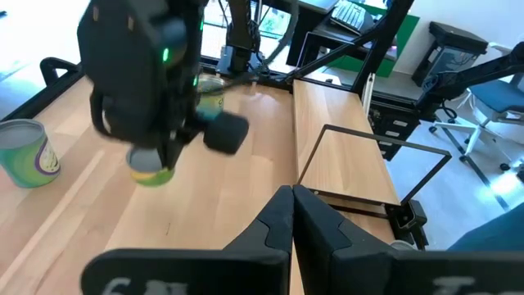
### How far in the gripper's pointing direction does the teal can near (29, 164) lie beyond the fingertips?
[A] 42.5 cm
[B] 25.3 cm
B

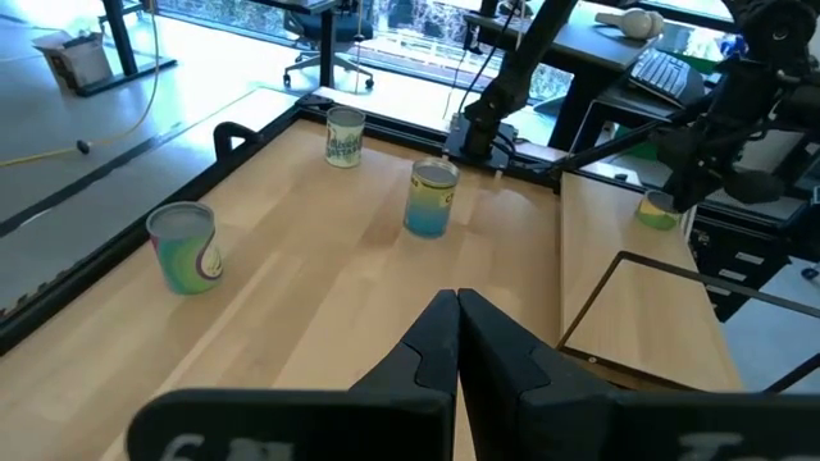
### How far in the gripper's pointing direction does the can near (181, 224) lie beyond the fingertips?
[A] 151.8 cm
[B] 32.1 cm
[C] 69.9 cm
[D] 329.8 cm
B

